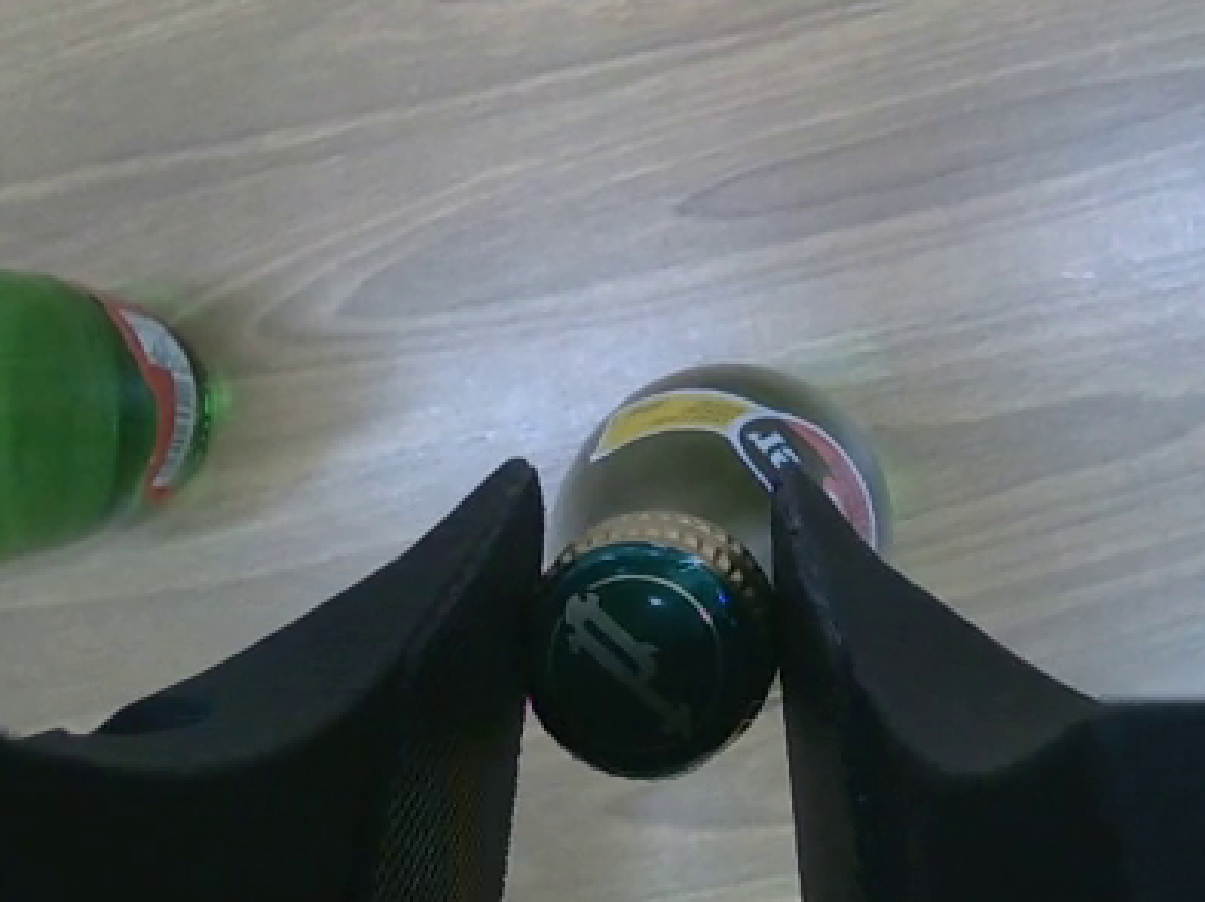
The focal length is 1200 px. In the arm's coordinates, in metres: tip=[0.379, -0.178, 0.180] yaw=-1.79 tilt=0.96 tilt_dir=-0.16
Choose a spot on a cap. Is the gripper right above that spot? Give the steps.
Cap: at (656, 603)
Going straight down, the gripper lands at: (651, 492)
Offset right in the picture ≈ 0.003 m
Offset up in the picture ≈ -0.011 m
Picture right, in the arm's axes = (cos(yaw), sin(yaw)) = (cos(-1.79), sin(-1.79)) = (-0.217, -0.976)
Picture up, in the arm's axes = (-sin(yaw), cos(yaw)) = (0.976, -0.217)
Move = offset right · picture right + offset up · picture up = 0.003 · (-0.217, -0.976) + (-0.011) · (0.976, -0.217) = (-0.011, -0.001) m
Goal = tip + move = (0.379, -0.178) + (-0.011, -0.001) = (0.368, -0.179) m
Length of the move = √((-0.011)² + (-0.001)²) = 0.011 m
Lined up (within 0.02 m)? 0.011 < 0.02, so yes
